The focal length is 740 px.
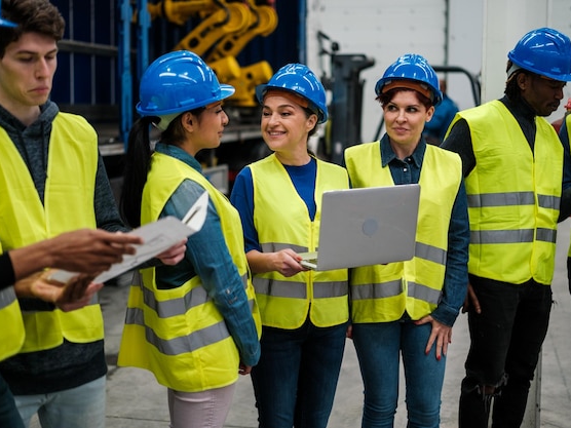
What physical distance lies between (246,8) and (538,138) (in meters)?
5.62

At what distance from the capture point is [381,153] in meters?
2.34

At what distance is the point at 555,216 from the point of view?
8.40 ft

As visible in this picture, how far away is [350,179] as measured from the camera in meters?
2.38

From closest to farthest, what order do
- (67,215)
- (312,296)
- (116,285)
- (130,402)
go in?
(67,215) → (312,296) → (130,402) → (116,285)

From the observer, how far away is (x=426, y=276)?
90.9 inches

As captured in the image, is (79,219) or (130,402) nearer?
(79,219)

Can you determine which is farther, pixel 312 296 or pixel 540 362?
pixel 540 362

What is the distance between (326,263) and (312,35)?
10.2m

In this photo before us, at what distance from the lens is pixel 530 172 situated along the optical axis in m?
2.51

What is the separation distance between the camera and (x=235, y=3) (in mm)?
7647

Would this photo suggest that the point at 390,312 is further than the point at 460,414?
No

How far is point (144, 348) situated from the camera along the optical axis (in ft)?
6.65

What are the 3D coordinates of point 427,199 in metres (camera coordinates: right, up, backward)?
(0.44, 0.04, -2.27)

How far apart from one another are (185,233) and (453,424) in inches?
92.8

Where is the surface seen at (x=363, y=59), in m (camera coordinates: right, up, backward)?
(0.94, 1.88, -8.97)

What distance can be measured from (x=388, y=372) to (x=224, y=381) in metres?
0.64

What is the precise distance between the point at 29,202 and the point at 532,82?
1.70 metres

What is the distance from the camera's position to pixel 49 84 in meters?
1.66

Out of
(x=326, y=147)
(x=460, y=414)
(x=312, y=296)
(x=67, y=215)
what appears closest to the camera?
(x=67, y=215)

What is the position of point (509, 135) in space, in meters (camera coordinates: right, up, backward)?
(0.76, 0.26, -2.50)

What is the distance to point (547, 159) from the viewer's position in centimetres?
253

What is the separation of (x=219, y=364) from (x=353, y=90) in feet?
24.4
